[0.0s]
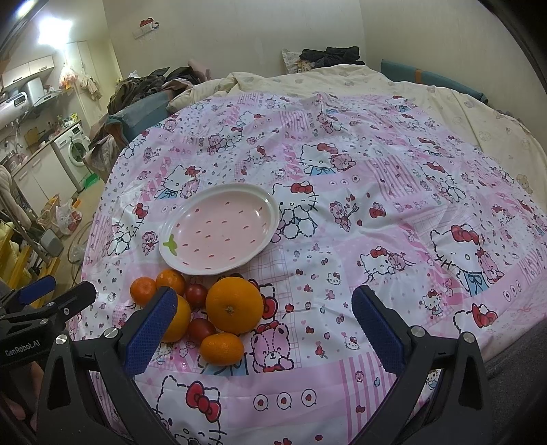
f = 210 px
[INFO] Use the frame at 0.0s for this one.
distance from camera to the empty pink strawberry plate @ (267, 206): 342 millimeters
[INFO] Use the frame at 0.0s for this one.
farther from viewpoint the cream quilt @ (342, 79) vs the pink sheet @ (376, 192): the cream quilt
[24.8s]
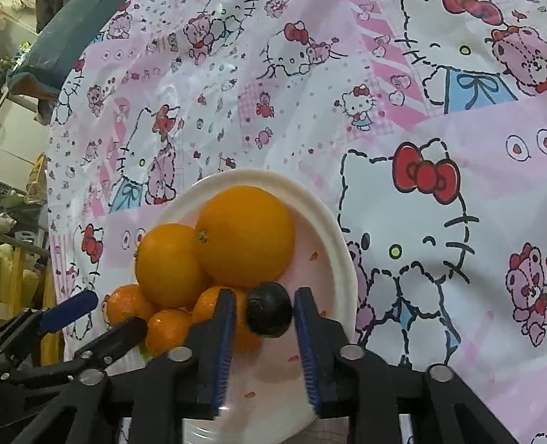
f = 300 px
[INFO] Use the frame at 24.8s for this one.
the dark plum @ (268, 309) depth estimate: 113 millimeters
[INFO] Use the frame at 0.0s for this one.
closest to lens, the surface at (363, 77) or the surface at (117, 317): the surface at (117, 317)
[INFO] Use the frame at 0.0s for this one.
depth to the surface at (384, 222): 289 millimeters
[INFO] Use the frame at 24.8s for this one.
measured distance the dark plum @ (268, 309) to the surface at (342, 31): 234 millimeters
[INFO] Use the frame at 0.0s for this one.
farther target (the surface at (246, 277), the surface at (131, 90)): the surface at (131, 90)
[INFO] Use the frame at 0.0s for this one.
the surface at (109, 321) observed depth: 224 millimeters
